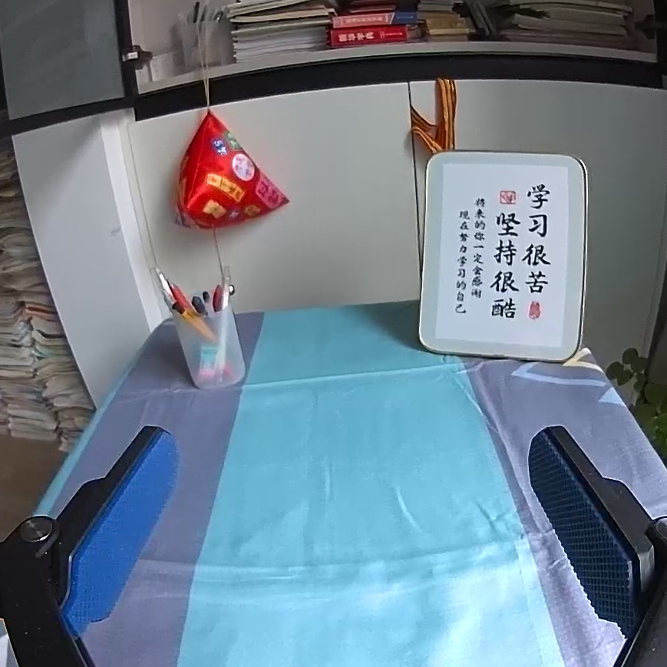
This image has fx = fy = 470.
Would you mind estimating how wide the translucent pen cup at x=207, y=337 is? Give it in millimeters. 66
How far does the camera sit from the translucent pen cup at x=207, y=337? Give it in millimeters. 503
